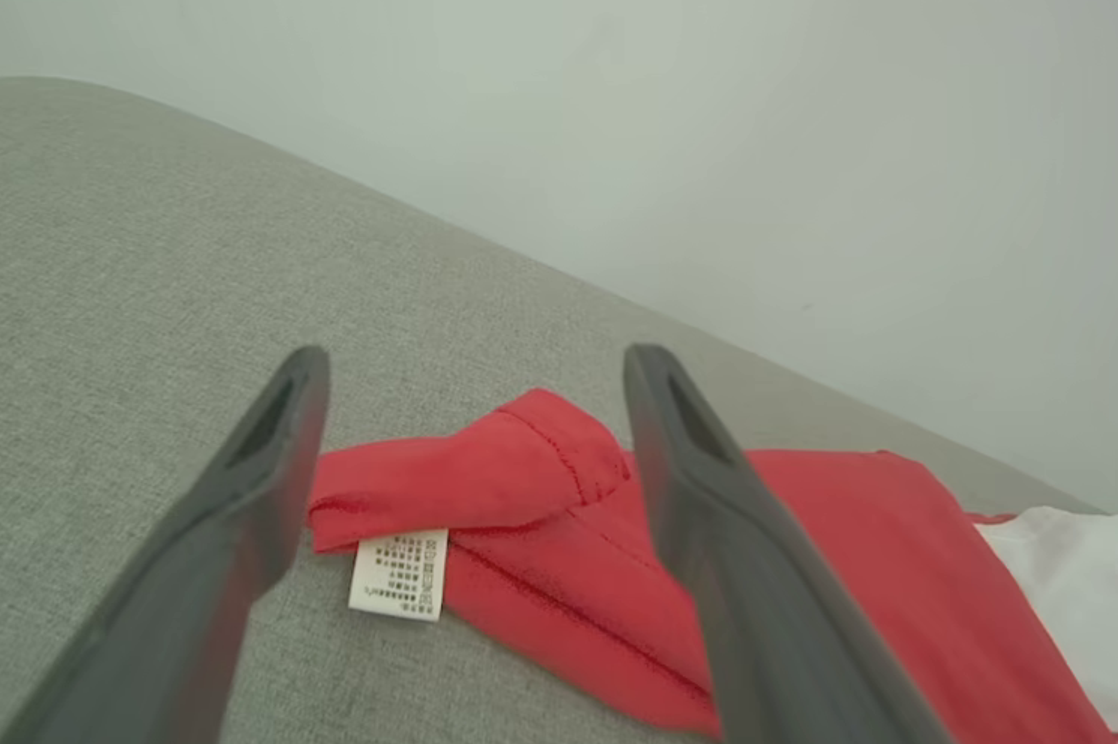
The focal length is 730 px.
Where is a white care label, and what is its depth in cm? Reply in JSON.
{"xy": [396, 561], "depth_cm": 21.2}
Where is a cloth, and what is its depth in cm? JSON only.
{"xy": [522, 483], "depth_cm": 22.3}
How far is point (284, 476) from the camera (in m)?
0.087
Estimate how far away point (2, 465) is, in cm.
20.6
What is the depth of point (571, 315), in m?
0.414
